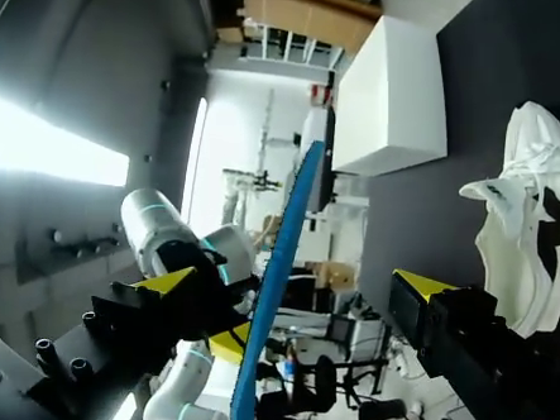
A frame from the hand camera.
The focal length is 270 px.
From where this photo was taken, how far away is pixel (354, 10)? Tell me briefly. 2522 millimeters, roughly.
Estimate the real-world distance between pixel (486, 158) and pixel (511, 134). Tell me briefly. I get 117 millimeters.
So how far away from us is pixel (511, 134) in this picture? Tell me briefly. Estimated at 225 millimeters.
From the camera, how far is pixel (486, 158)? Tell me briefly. 331 millimeters.
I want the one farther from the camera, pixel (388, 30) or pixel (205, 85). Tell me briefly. Pixel (205, 85) is further.
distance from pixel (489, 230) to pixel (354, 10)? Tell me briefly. Roughly 3430 millimeters in a straight line.
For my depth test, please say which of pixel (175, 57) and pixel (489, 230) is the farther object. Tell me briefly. Pixel (175, 57) is farther.
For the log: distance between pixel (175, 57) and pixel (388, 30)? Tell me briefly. 4945 millimeters
